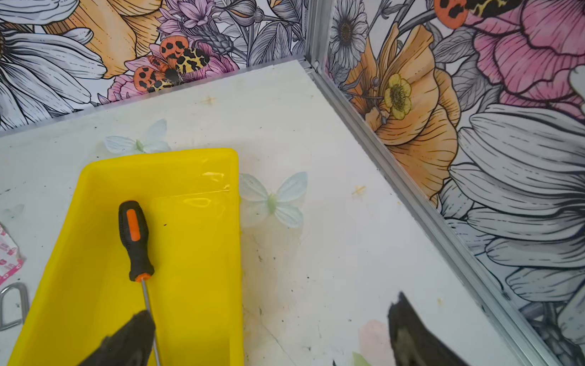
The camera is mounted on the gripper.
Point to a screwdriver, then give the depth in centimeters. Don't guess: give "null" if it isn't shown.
(136, 241), 26.1 centimetres
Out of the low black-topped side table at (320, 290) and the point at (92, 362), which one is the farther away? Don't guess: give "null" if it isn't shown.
null
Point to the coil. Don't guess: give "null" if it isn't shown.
null
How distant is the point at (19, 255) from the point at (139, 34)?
A string stretched from the point at (139, 34) to the point at (19, 255) would measure 35.7 centimetres.
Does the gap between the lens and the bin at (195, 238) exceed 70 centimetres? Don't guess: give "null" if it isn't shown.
Nope.
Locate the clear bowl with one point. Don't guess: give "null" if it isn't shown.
null
